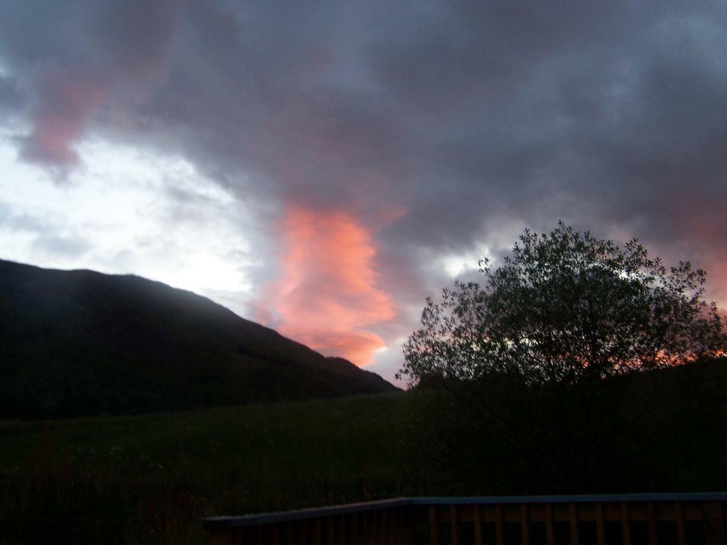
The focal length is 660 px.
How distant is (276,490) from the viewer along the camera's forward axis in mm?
18453

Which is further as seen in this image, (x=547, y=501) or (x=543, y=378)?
(x=543, y=378)

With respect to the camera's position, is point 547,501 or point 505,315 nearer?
point 547,501

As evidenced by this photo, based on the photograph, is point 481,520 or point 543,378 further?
point 543,378

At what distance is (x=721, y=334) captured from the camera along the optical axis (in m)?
10.8

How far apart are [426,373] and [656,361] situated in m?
3.93

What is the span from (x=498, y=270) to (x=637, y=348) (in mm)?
2737

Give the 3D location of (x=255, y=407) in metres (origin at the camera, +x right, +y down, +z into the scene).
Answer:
(-7.76, 9.77, 47.91)

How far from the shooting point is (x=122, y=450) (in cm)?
2906

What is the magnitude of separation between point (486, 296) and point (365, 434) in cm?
2051

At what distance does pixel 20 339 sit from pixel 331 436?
50.2 meters

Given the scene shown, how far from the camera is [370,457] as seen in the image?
2639 centimetres

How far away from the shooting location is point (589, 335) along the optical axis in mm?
10805

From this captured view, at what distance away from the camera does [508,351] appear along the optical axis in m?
11.2

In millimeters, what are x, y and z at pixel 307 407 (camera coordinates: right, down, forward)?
(-3736, 8988, 44281)

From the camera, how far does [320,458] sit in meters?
27.5

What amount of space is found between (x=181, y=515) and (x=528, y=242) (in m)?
10.7

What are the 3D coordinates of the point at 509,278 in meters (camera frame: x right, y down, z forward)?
(2.62, 0.10, 11.89)

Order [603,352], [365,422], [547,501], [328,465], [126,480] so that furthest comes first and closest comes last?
[365,422], [328,465], [126,480], [603,352], [547,501]

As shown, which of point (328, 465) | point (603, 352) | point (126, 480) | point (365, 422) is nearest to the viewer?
point (603, 352)

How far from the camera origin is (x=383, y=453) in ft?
87.2

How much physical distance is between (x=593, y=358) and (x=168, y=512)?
35.8 ft

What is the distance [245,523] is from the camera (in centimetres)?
382
